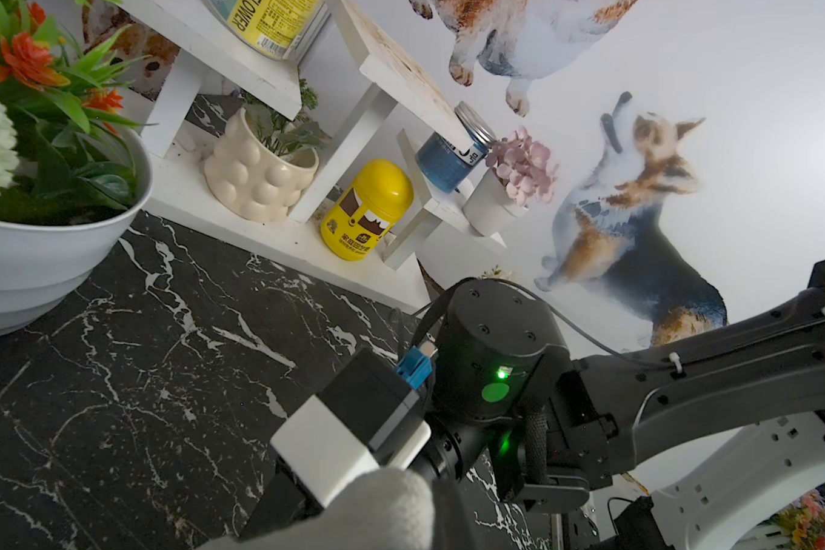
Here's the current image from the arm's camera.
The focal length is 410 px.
- gap fingertips the white flower pot at <257, 182>: 392 millimetres
- camera-to-yellow container at <374, 202> distance: 485 millimetres
- the yellow container at <374, 202> sideways distance from gripper: left by 69 millimetres
